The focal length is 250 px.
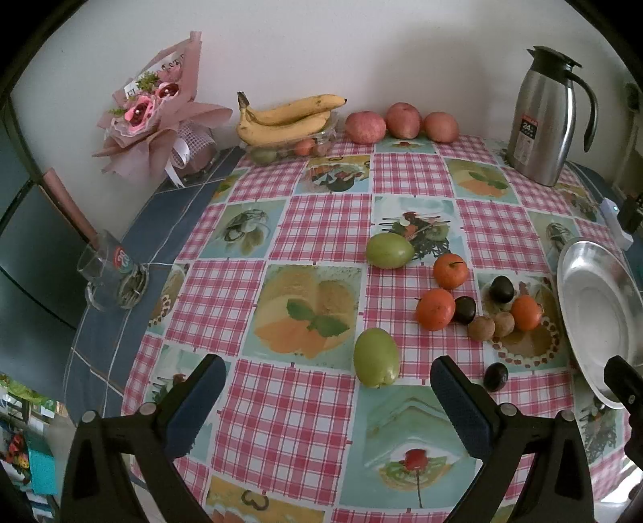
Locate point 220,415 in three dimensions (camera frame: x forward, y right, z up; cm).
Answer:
(20.8, -10.7, -13.4)

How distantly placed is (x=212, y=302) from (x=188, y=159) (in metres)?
0.327

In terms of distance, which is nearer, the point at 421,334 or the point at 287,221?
the point at 421,334

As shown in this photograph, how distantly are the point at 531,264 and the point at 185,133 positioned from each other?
2.070ft

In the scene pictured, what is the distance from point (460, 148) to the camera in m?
0.394

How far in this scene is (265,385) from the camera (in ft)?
0.731

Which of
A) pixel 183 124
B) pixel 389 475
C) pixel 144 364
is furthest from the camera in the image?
pixel 183 124

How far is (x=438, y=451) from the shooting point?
0.522ft

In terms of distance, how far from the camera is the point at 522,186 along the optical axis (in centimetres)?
30.8

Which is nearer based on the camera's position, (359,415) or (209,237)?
(359,415)

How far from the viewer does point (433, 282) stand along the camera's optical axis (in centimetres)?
25.3

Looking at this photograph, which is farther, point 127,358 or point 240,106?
point 240,106

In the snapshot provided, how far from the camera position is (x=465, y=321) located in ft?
0.688

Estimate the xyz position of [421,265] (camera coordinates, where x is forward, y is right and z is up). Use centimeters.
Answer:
(26.7, 11.0, 2.0)

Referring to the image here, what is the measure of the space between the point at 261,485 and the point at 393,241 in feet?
0.906

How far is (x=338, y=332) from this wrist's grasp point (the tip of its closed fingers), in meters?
0.113

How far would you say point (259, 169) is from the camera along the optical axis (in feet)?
1.466

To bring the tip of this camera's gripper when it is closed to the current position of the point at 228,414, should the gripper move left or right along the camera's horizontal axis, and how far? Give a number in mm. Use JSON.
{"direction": "left", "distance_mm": 97}

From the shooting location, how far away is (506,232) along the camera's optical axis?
26.8 cm

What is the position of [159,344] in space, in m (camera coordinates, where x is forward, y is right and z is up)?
(0.268, -0.222, -0.082)

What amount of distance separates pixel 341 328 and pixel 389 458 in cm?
13.5

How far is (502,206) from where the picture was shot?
0.961ft

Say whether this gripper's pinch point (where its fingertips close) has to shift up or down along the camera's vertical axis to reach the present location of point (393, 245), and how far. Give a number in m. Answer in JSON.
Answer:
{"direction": "up", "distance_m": 0.074}

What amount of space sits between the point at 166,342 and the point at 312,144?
41.1 cm

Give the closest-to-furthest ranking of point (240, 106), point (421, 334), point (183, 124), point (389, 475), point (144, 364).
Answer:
point (389, 475) < point (421, 334) < point (144, 364) < point (183, 124) < point (240, 106)

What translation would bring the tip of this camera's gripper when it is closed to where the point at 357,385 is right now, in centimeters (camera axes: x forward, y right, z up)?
(8.0, 2.9, -5.8)

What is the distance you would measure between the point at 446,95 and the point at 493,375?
0.532 m
